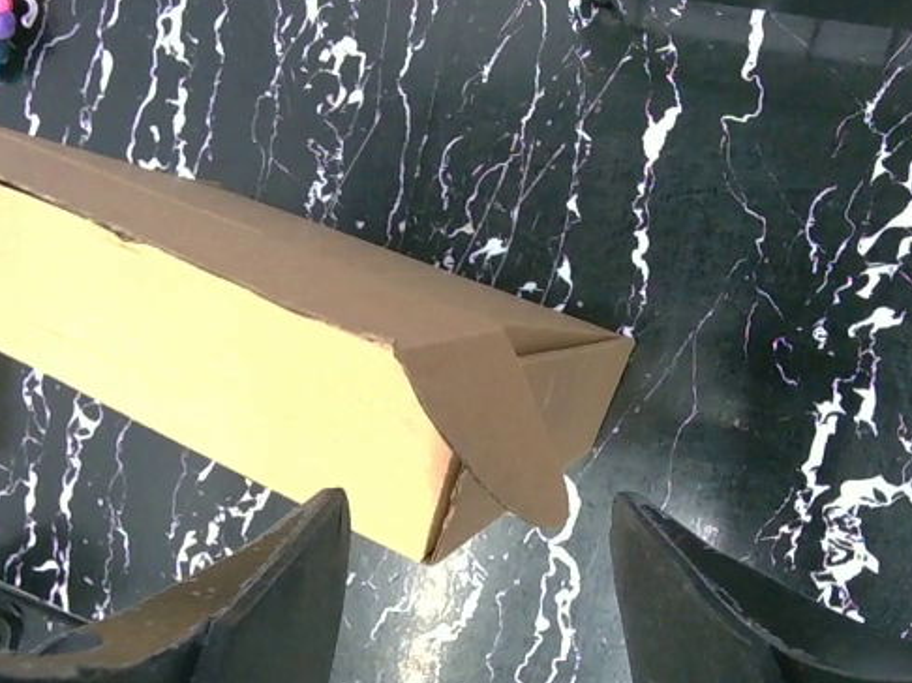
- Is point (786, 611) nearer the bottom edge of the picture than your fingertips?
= yes
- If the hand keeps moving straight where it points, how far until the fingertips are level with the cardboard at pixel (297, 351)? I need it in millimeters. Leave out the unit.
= 65
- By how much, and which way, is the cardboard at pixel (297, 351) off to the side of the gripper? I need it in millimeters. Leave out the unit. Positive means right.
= -52
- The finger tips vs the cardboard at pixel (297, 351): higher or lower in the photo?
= lower
